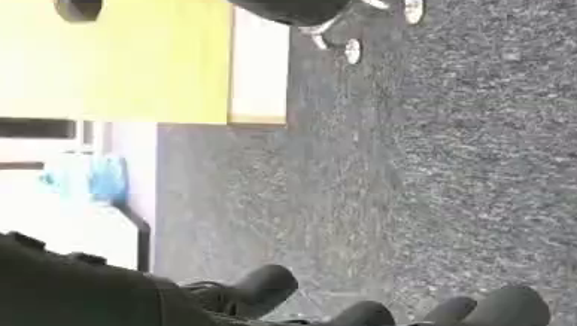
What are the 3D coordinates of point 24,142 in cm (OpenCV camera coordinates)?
(-170.0, -13.9, 439.7)

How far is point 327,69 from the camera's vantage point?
48.21 inches

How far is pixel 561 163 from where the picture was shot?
72.0 centimetres

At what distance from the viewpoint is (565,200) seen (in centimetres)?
71.5

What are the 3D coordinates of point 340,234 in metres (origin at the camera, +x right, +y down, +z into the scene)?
(0.100, 0.132, 1.199)

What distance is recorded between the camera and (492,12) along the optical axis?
0.82m

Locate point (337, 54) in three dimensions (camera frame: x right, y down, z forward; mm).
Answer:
(94, -202, 1191)

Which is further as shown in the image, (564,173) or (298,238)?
(298,238)

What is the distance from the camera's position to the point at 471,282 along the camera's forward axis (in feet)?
2.85

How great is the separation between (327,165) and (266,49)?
33.9 cm

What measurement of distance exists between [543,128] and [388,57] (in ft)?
1.16

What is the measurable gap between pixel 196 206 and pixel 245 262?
1.316 ft

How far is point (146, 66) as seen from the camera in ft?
4.45

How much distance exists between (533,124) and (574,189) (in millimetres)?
99

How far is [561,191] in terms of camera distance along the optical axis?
0.72m

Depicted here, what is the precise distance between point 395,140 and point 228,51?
52.8 cm

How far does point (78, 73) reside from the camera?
131.5 centimetres

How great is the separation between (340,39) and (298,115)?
224 mm

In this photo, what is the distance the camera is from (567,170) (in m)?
0.71
